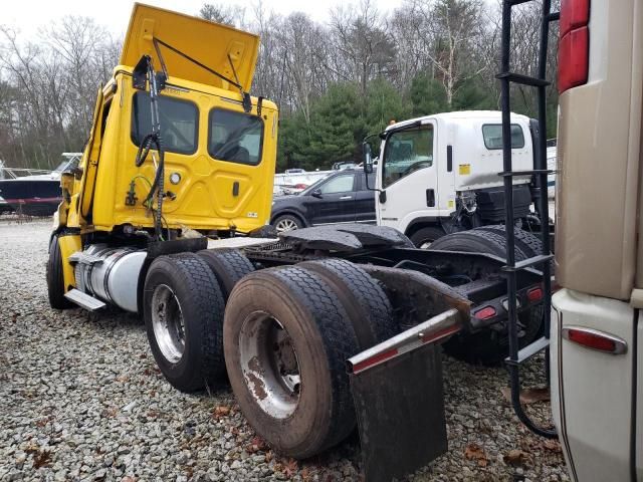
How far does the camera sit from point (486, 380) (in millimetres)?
3527

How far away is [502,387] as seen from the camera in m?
3.40

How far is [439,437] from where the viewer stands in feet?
7.35

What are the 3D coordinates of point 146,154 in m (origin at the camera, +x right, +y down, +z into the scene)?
(-1.66, -0.82, 4.68)

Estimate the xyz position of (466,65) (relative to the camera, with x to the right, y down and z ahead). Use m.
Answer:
(10.21, -12.33, 34.78)

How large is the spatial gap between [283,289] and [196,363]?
3.77 feet

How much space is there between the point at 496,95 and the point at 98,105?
32.5 m

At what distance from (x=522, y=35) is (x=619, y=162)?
33.6ft

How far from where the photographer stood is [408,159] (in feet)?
23.3

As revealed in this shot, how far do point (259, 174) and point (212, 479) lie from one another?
3.99 m

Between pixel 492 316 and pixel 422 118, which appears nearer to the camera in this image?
pixel 492 316

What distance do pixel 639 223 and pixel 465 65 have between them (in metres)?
36.9

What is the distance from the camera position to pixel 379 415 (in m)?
2.05

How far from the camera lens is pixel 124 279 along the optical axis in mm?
4820

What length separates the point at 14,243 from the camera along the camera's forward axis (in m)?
14.4

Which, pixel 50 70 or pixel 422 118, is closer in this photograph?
pixel 422 118

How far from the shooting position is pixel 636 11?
1.33 m

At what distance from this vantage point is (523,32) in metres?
11.0

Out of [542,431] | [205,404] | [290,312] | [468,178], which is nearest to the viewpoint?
[542,431]

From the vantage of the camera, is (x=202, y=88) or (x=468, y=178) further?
(x=468, y=178)

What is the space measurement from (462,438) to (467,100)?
1211 inches

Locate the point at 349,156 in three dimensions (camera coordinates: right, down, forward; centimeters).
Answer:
(180, -555, 3231)

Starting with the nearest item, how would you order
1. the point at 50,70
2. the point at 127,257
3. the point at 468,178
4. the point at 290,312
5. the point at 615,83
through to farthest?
1. the point at 615,83
2. the point at 290,312
3. the point at 127,257
4. the point at 468,178
5. the point at 50,70
